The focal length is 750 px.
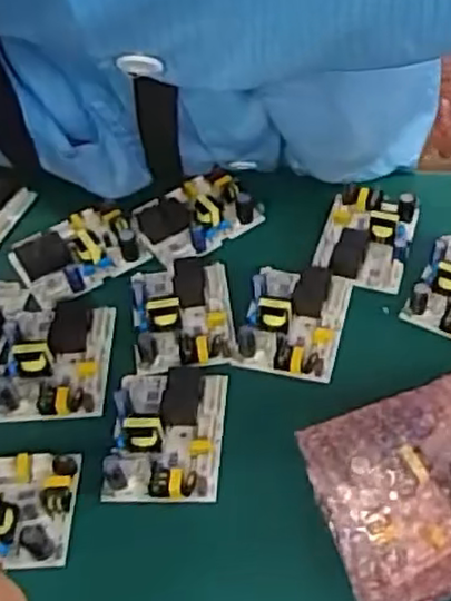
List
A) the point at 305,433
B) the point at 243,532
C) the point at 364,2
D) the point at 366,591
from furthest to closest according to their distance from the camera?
the point at 243,532 > the point at 305,433 > the point at 366,591 > the point at 364,2

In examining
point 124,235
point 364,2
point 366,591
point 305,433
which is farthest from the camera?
point 124,235

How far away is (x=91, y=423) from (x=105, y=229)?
0.15 meters

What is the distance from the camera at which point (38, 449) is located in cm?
44.4

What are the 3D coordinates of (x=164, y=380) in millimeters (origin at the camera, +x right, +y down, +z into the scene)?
(-36, 48, 469)

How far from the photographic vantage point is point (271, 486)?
441mm

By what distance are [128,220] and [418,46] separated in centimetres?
29.6

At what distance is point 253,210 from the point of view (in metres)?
0.54

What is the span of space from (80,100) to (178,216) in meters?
0.11

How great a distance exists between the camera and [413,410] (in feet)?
1.24

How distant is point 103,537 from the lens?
0.42 meters

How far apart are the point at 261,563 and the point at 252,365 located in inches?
4.59

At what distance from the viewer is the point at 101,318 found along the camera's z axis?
0.50m

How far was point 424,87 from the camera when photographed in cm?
52.2

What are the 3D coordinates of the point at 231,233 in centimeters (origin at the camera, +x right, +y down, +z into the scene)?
(0.5, -4.9, 54.4)

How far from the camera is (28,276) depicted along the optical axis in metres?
0.53

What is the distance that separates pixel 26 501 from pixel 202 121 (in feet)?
0.80

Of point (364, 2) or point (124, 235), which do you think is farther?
point (124, 235)

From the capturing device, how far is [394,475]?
355mm

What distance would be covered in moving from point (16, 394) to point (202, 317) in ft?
0.39

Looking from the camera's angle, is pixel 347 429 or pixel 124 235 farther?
pixel 124 235

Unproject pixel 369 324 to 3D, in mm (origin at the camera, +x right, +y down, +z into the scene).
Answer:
(95, 16, 485)

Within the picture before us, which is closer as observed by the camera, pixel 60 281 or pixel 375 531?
pixel 375 531
